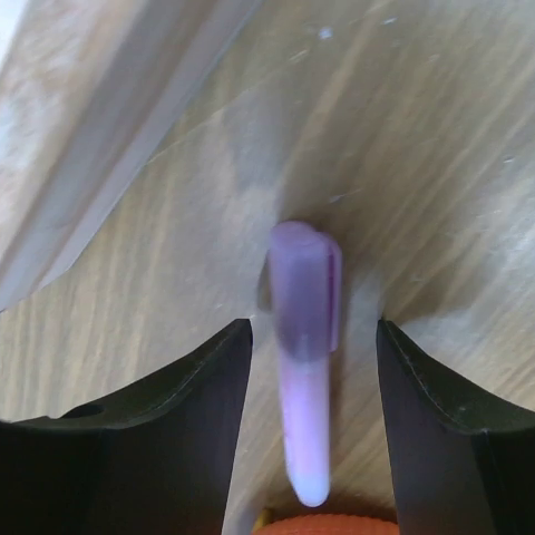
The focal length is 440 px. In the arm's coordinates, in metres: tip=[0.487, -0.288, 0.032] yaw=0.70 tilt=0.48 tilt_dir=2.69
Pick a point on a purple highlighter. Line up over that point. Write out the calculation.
Purple highlighter: at (304, 255)
Spot straight below the gripper: (313, 327)
Error right in the picture ≈ 0.001 m
Error up in the picture ≈ 0.033 m
Picture right, in the arm's axes = (cos(yaw), sin(yaw)) = (cos(0.70), sin(0.70)) = (0.765, 0.644)
Picture up, in the arm's axes = (-sin(yaw), cos(yaw)) = (-0.644, 0.765)
Move = error right × picture right + error up × picture up = 0.001 × (0.765, 0.644) + 0.033 × (-0.644, 0.765) = (-0.020, 0.026) m
Target = tip + move = (0.487, -0.288) + (-0.020, 0.026) = (0.467, -0.262) m
Distance to move = √((-0.020)² + 0.026²) = 0.033 m
Lined up before moving (within 0.02 m)? 0.033 ≥ 0.02, so no
